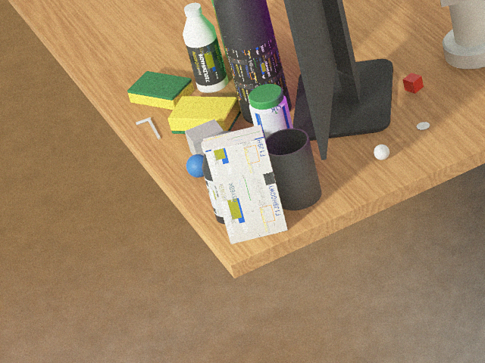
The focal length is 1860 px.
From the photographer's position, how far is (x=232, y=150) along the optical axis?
2874 millimetres

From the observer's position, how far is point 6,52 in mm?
5535

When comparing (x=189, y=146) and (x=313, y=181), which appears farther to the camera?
(x=189, y=146)

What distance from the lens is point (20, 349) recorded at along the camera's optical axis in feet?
14.34

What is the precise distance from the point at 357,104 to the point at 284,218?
1.100 ft

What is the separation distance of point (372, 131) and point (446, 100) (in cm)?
14.5

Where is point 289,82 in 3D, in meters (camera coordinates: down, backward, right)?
(-0.177, -3.326, 0.085)

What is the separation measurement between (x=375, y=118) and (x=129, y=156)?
1.85 metres

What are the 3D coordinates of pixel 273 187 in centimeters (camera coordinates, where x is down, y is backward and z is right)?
(0.9, -292.1, 4.9)

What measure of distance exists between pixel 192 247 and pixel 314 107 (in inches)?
66.80

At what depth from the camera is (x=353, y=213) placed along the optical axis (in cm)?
298.6

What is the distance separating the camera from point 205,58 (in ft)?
10.88

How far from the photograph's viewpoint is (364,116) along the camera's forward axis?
3168mm

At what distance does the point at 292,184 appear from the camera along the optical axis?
298.0 centimetres

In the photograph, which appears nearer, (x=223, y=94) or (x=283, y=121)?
(x=283, y=121)

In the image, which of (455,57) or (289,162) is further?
(455,57)

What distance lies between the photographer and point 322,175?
120.97 inches
